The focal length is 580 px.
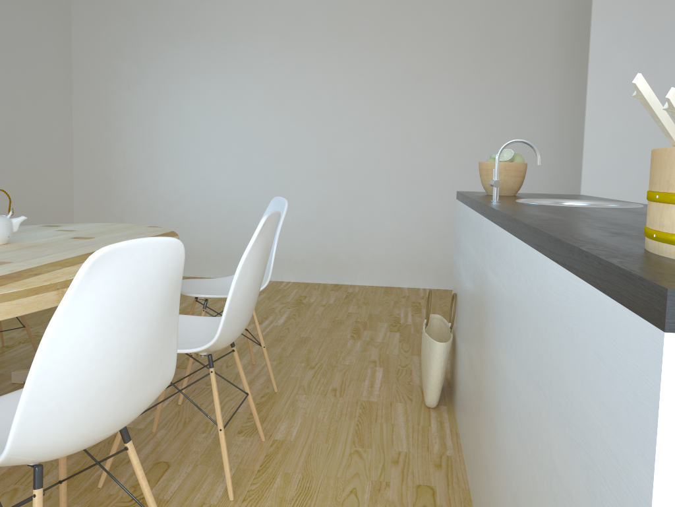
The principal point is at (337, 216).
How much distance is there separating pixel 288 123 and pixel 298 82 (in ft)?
1.22

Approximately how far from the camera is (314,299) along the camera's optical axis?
465cm

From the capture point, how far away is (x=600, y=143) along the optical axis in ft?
11.9

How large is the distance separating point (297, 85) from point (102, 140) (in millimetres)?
1917

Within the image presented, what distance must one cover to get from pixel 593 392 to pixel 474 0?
4.77 m

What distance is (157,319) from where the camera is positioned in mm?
1264

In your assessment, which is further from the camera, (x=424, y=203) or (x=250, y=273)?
(x=424, y=203)

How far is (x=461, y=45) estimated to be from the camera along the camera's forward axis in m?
4.99

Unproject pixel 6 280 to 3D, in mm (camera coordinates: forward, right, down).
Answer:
(1569, -889, 171)

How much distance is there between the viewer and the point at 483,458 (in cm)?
164

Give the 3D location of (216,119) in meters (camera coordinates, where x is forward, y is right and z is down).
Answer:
(5.30, -1.10, -0.88)

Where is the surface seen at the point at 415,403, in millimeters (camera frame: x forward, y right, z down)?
(2639, 353, 842)

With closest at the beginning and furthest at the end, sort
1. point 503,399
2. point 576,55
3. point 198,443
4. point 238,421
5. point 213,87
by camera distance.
point 503,399, point 198,443, point 238,421, point 576,55, point 213,87

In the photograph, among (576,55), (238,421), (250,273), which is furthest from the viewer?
(576,55)

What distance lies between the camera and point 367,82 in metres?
5.11

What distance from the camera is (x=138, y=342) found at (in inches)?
48.1

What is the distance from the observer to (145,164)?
5420 mm

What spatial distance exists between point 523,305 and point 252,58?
4506mm

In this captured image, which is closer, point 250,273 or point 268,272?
point 250,273

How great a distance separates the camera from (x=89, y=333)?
1.11 metres

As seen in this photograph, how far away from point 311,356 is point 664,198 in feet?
8.84

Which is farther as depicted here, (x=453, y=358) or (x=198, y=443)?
(x=453, y=358)

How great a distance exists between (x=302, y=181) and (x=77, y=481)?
357 cm
